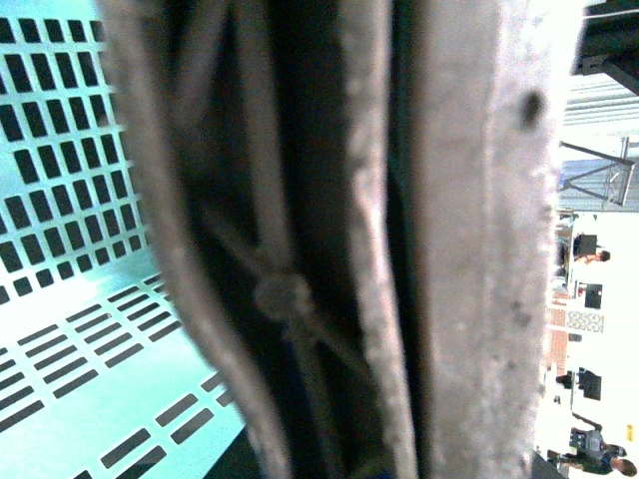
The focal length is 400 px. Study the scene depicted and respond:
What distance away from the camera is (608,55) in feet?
2.158

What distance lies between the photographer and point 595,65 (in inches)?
26.24

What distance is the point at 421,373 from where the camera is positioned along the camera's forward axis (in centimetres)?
5.5

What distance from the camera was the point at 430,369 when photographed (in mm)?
54

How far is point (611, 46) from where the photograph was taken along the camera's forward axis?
649 mm

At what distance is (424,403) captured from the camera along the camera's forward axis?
0.057m
